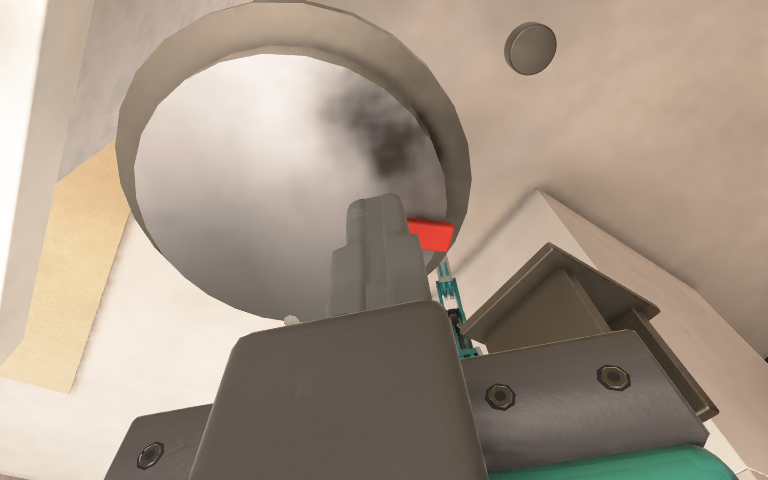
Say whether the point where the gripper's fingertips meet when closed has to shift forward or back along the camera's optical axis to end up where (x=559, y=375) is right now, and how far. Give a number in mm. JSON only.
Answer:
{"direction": "back", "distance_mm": 92}

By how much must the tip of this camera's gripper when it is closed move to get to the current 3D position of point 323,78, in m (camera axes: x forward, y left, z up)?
(0.004, 0.023, 0.060)

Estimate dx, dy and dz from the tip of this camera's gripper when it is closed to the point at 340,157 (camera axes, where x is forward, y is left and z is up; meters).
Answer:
(0.024, 0.018, 0.032)

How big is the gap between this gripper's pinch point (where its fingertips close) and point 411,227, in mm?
42

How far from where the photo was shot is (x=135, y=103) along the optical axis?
182 mm

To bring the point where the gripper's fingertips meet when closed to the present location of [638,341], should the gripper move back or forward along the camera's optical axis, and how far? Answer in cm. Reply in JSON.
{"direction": "back", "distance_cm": 9.1}

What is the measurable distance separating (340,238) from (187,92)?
9.3 cm

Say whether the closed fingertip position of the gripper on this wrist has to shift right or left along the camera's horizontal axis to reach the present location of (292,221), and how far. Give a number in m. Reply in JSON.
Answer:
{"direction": "left", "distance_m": 0.044}

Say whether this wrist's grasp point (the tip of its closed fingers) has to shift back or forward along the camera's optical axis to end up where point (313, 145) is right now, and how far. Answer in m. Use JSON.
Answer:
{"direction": "forward", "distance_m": 0.020}

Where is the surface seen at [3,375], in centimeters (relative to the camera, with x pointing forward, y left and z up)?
(165.1, 155.4, -55.3)

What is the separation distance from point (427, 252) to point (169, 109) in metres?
0.14

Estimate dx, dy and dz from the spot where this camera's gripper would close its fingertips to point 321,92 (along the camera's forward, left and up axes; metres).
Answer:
(0.007, 0.024, 0.055)

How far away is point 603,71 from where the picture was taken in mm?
1086

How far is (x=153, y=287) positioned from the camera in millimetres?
1445

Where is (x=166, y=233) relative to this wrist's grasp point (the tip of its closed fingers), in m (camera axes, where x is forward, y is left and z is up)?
(0.042, 0.107, -0.002)

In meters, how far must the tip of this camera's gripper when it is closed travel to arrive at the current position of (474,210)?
1.20

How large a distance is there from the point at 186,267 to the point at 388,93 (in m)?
0.14

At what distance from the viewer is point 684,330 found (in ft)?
3.20

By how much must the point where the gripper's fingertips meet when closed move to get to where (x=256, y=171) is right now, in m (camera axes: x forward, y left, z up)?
(0.026, 0.057, 0.026)

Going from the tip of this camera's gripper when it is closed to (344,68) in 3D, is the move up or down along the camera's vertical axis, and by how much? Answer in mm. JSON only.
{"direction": "up", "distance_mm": 63}
